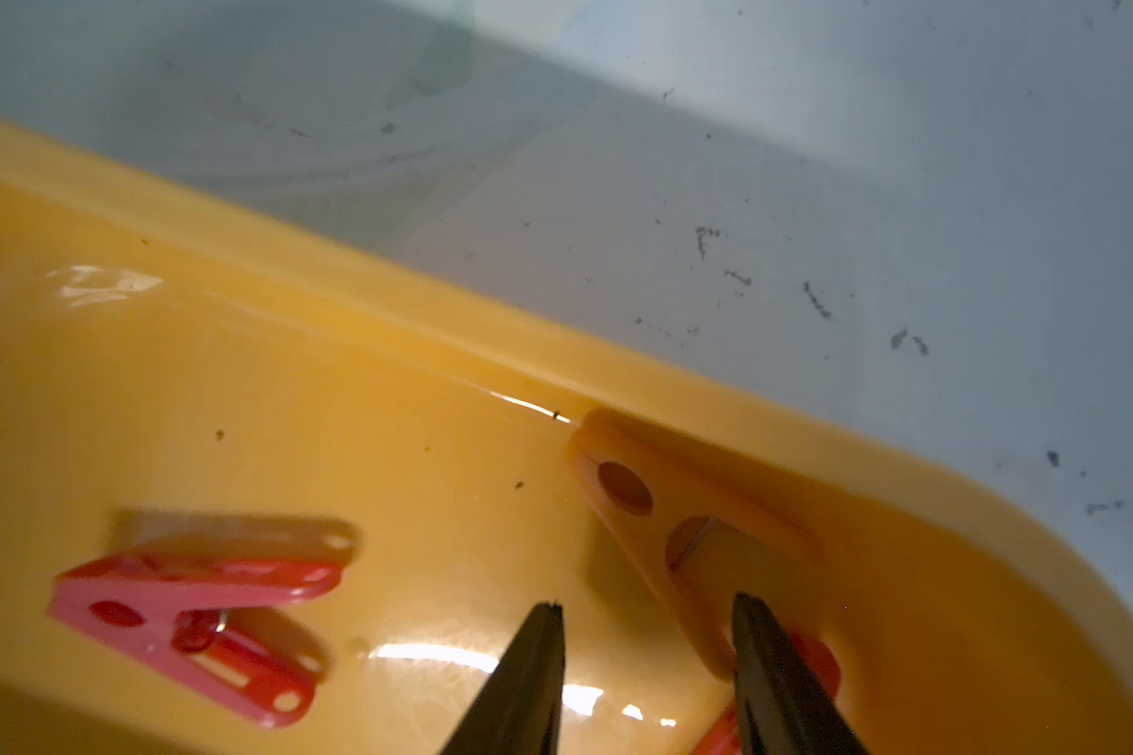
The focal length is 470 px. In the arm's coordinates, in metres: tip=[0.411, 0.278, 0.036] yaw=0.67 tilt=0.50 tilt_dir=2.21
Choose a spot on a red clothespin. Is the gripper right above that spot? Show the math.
Red clothespin: at (151, 606)
Where the gripper would land: (637, 586)
Offset right in the image ≈ -0.109 m
Offset up in the image ≈ -0.002 m
Image right, in the arm's axes = (cos(yaw), sin(yaw)) = (cos(0.67), sin(0.67)) = (0.784, 0.621)
Image up, in the arm's axes = (-sin(yaw), cos(yaw)) = (-0.621, 0.784)
Move = offset right × image right + offset up × image up = -0.109 × (0.784, 0.621) + (-0.002) × (-0.621, 0.784) = (-0.084, -0.069) m
Target = tip + move = (0.411, 0.278) + (-0.084, -0.069) = (0.327, 0.209) m
Distance to move = √((-0.084)² + (-0.069)²) = 0.109 m
Lined up (within 0.02 m)? 0.109 ≥ 0.02, so no
